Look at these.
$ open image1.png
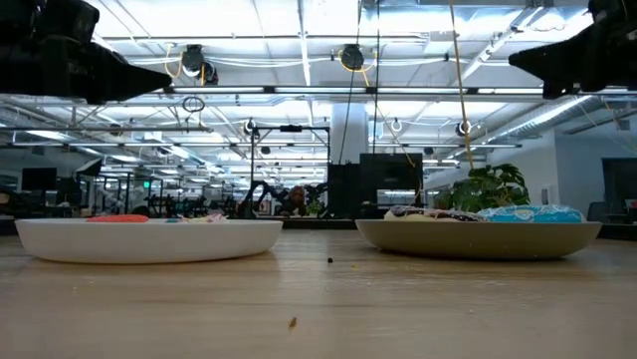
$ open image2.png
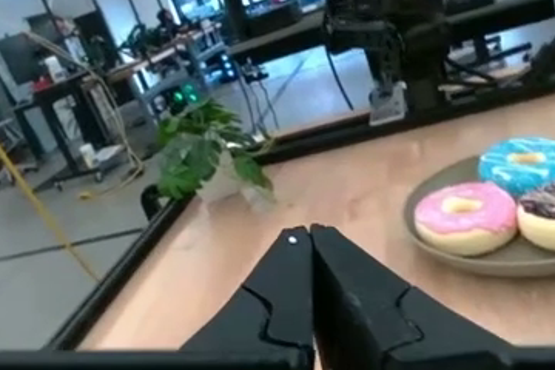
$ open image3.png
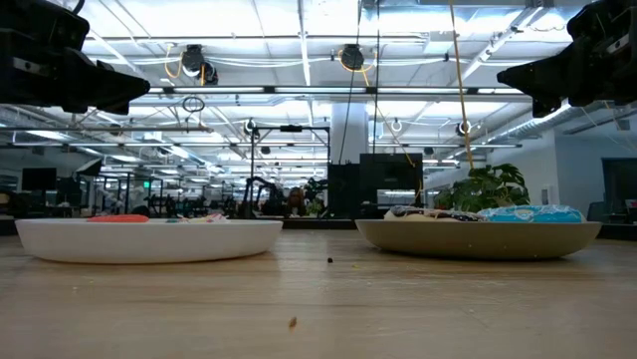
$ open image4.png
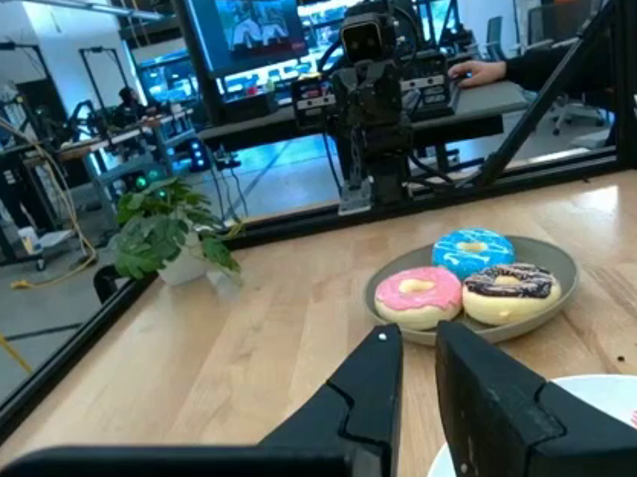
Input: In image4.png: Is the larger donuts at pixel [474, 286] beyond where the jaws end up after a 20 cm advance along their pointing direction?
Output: yes
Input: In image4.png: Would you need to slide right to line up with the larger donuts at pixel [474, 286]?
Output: yes
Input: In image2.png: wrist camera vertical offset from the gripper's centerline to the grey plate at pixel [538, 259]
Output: down: 13.8 cm
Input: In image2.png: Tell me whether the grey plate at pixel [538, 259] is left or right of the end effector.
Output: right
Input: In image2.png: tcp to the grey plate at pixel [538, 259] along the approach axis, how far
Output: 21.0 cm
